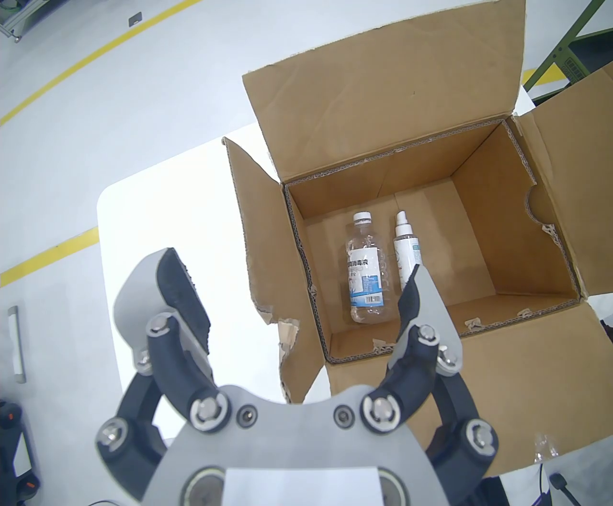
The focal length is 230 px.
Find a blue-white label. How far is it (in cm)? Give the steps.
Pixel: (365, 274)
Edges: (362, 248), (367, 306)
Size in the image = sqrt((367 - 362)^2 + (306 - 248)^2) = 58 px
True size ≈ 9.2 cm
Depth = focal length * true size / size in the image = 230 * 9.2 / 58 = 36.5 cm
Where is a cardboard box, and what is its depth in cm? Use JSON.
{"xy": [390, 118], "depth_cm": 26.2}
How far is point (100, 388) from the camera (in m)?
1.134
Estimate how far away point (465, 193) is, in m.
0.391
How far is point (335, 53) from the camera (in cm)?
22.0
